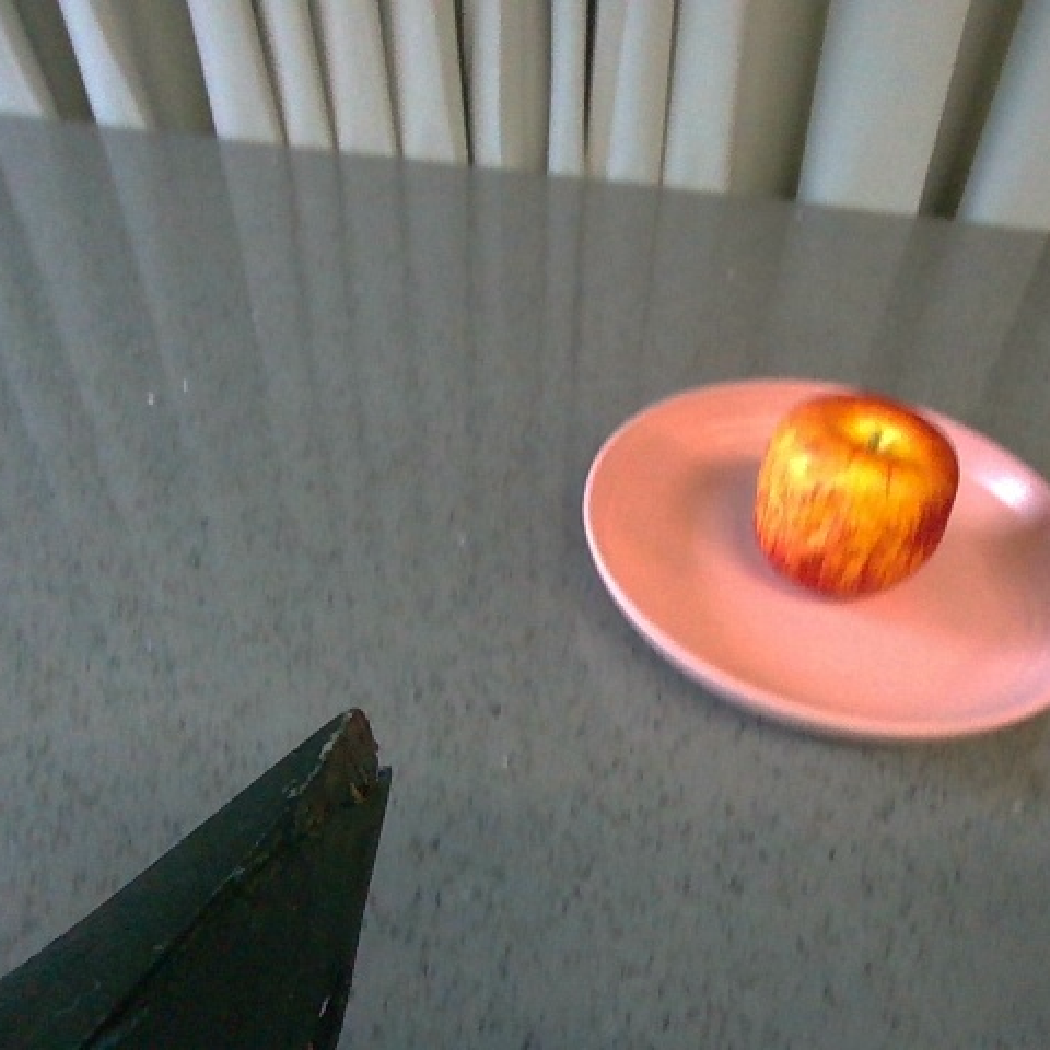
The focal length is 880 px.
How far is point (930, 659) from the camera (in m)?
0.30
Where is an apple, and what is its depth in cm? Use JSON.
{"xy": [860, 475], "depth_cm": 28.2}
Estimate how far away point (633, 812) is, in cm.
25.2
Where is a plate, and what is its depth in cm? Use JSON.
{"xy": [978, 644], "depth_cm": 31.1}
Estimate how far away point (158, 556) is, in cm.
31.3
